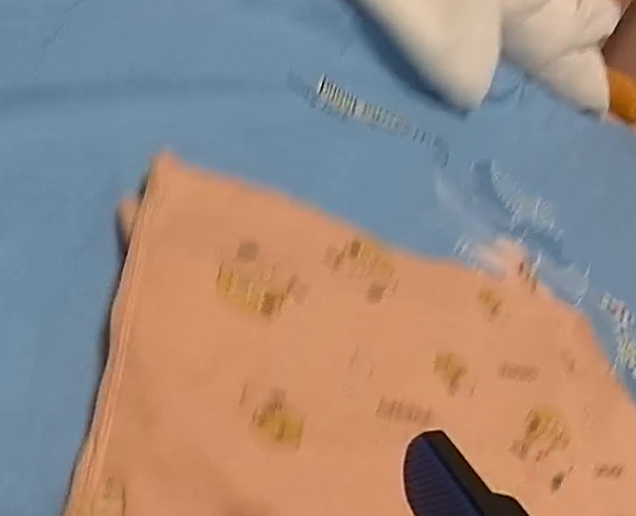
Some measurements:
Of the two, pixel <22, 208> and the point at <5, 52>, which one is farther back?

the point at <5, 52>

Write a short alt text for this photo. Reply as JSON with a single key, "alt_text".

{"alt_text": "Peach fabric with small yellowish prints lying on a blue cloth, with a dark gripper tip at the bottom edge"}

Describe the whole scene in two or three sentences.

A peach-orange piece of fabric with small yellowish and brown printed designs lies on a blue cloth surface. A dark gripper tip reaches in from the bottom edge, and part of a white object with rounded ends shows at the top right. The image is somewhat blurry.

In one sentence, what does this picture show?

It shows a printed peach-colored cloth item lying on blue fabric, with a dark gripper tip in front of it.

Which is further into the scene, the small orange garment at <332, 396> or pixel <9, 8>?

pixel <9, 8>

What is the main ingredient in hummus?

Chickpeas

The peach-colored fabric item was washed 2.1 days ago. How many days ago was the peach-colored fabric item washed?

It was washed 2.1 days ago.

